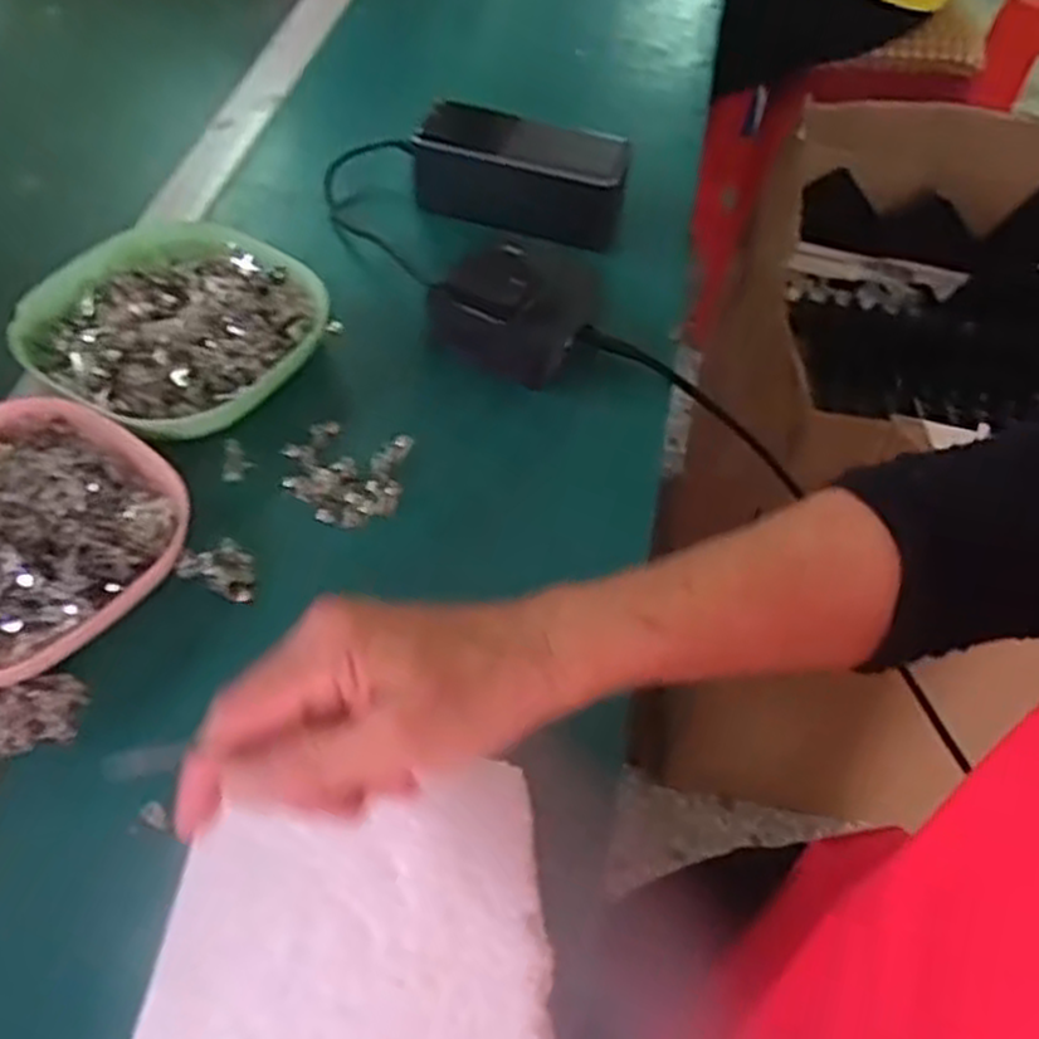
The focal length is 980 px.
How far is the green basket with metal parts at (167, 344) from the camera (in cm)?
52.2
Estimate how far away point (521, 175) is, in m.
0.598
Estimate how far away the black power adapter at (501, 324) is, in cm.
54.6
